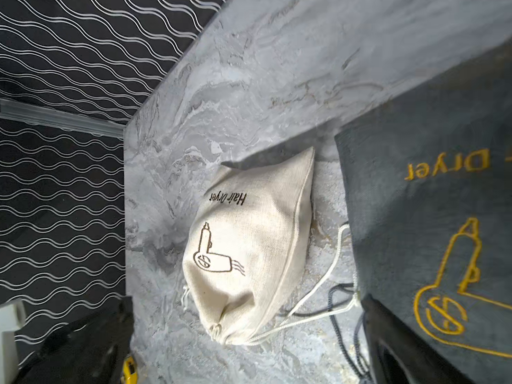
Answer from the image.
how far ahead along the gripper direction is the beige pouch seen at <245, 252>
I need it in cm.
12.4 cm.
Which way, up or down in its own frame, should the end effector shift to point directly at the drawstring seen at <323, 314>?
Down.
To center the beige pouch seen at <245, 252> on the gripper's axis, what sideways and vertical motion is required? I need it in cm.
0.7 cm to the left, then 8.1 cm down.
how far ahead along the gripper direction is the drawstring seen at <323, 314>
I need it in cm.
9.9 cm.
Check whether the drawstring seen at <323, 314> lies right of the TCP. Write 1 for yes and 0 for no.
1
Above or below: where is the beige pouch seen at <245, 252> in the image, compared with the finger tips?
Above.
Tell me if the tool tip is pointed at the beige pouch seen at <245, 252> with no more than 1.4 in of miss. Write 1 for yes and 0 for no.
0
